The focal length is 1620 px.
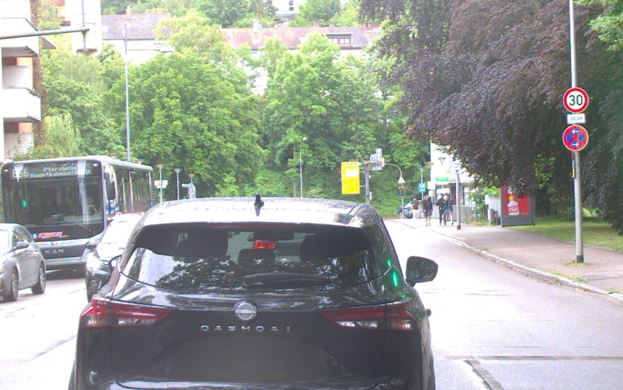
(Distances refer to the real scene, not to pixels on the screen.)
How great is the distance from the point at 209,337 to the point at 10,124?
5748cm

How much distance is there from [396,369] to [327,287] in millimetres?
492

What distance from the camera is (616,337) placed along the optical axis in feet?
65.5

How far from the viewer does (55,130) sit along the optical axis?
74.2 metres

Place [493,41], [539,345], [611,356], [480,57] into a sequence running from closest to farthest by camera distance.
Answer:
[611,356] → [539,345] → [493,41] → [480,57]

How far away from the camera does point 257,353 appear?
7.44 metres

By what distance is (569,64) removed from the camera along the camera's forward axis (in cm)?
4194

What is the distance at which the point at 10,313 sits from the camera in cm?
2565

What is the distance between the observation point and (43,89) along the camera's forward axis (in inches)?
2564

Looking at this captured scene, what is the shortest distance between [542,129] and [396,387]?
54.2m

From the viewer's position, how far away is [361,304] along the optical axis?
7441 millimetres

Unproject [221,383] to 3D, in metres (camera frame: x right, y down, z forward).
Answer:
(-0.42, 0.86, 7.48)

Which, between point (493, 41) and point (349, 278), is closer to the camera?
point (349, 278)

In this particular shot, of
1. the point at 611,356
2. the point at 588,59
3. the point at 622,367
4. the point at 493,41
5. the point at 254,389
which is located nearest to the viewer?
the point at 254,389

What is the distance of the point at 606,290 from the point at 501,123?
2482 centimetres

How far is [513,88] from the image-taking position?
52.8m

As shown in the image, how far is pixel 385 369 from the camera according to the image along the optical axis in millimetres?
7426

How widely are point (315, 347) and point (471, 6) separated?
49676 millimetres

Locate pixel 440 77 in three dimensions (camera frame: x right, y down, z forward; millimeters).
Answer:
(4601, -4148, 57818)

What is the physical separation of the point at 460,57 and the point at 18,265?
30400 millimetres

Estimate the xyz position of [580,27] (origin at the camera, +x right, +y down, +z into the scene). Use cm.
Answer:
(699, -431, 4222)

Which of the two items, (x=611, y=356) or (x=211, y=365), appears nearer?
(x=211, y=365)

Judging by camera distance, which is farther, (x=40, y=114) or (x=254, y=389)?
(x=40, y=114)
